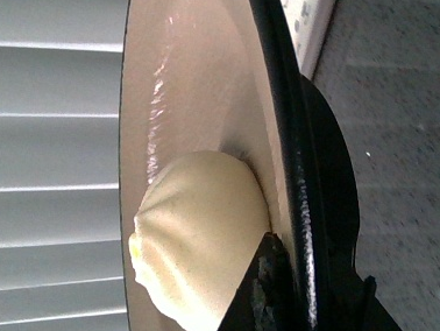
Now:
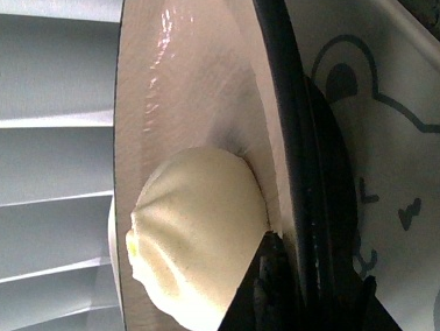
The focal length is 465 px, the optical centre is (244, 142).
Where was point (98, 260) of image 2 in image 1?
hidden
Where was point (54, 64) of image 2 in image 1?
hidden
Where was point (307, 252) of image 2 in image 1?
on the gripper
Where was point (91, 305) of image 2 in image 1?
hidden
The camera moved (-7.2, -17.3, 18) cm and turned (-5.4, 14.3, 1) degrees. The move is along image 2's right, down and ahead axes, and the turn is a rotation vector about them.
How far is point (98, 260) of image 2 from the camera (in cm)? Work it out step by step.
Match in image 1: hidden, so can't triangulate
Depth: about 63.2 cm
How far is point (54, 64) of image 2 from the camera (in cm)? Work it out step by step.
Match in image 1: hidden, so can't triangulate
Depth: about 39.7 cm
